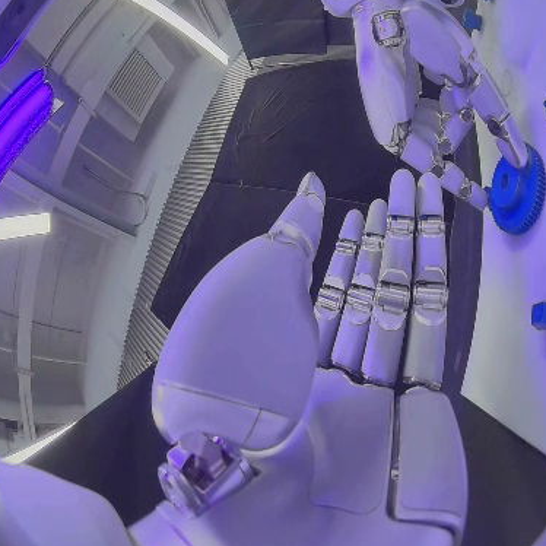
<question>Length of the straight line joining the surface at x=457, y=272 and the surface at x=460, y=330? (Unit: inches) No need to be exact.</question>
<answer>2 inches</answer>
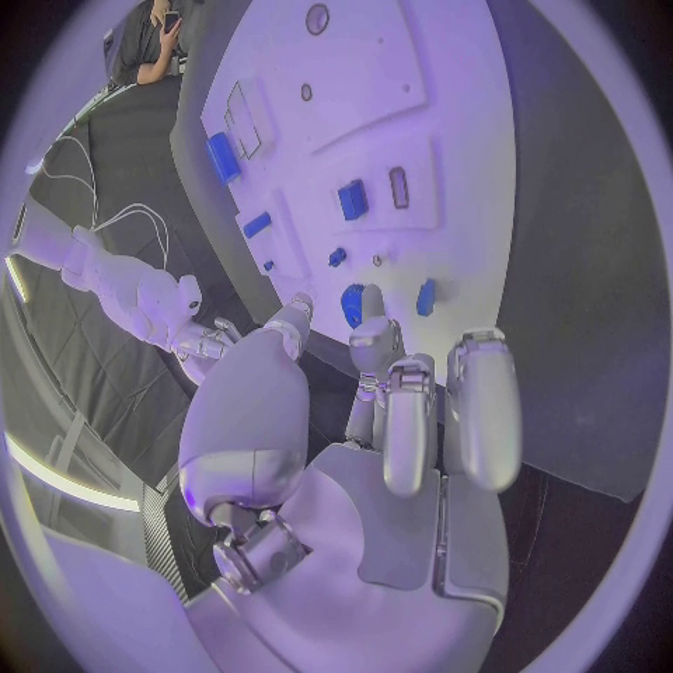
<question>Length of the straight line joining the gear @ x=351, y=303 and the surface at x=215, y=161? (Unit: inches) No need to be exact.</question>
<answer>10 inches</answer>
